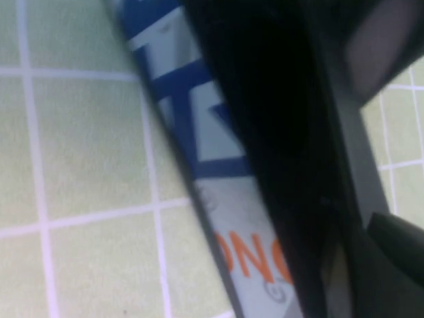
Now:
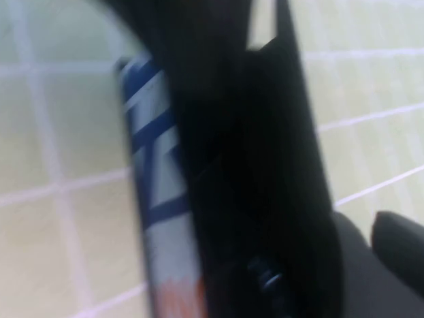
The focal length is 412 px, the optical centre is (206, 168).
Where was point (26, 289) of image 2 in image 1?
[98, 171]
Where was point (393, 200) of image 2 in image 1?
out of view
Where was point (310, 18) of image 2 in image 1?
out of view
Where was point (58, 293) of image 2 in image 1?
[128, 182]
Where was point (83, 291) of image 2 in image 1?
[150, 187]
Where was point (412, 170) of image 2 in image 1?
out of view
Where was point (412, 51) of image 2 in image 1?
out of view
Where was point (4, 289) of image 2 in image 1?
[77, 165]
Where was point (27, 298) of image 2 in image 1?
[98, 180]
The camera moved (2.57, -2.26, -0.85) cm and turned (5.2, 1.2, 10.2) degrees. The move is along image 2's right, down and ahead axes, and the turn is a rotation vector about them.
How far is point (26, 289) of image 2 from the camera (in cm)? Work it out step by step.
In image 1: (98, 171)
Lens distortion: small
Without the rotation = (98, 171) rotated by (-5.2, -1.2, -10.2) degrees = (94, 229)
Disparity in x = 94 − 26 = 68 px
Pixels from centre = 94 − 206 = -112 px
Depth = (focal length × move right − pixels from centre × move ahead) / disparity = (412 × 2.57 − (-112) × (-0.85)) / 68 = (1058.84 − 95.2) / 68 = 963.64 / 68 = 14.2 cm
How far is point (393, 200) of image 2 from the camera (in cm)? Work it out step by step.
In image 1: out of view, so can't triangulate
Depth by eye ≈ 30.8 cm
